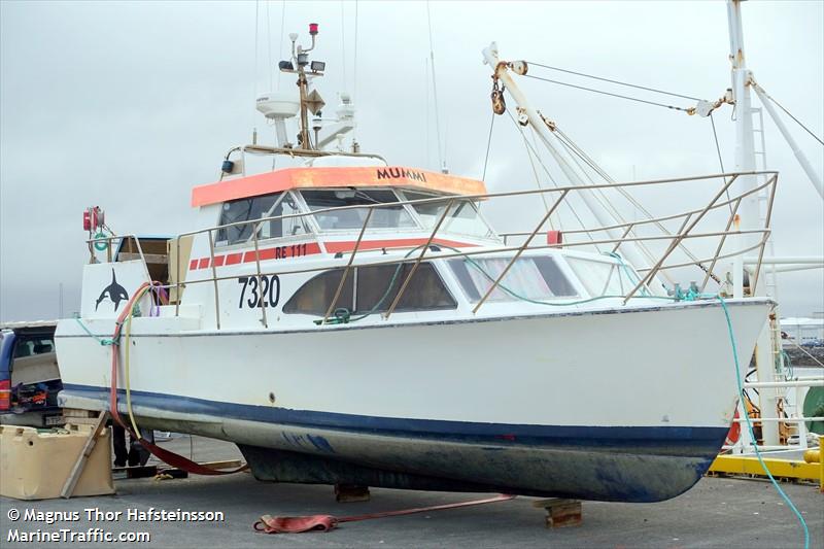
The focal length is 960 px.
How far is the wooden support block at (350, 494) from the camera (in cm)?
936.7
